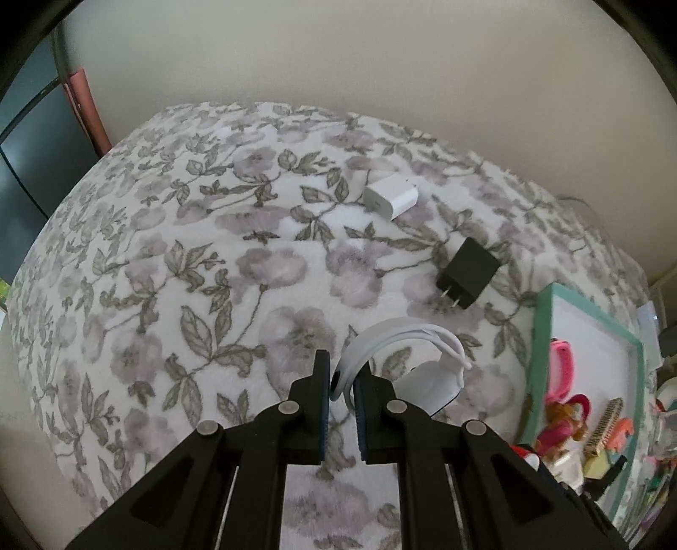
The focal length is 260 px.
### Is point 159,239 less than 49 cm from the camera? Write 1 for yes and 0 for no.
1

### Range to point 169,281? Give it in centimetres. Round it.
around 22 cm

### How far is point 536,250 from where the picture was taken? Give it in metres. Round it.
around 0.24 m

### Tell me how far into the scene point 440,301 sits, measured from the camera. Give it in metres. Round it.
around 0.22 m

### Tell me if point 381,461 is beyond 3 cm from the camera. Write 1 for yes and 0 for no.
1

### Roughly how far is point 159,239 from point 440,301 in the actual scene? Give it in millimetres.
around 305 mm

